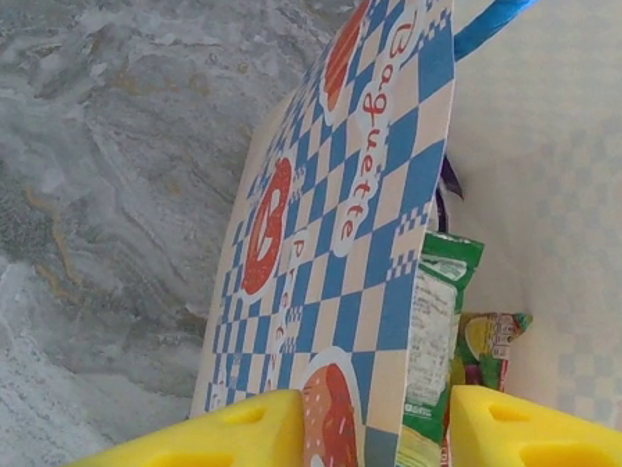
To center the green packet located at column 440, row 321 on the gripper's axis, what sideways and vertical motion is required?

right: 3.6 cm; down: 10.4 cm

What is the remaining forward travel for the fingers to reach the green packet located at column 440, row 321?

~16.4 cm

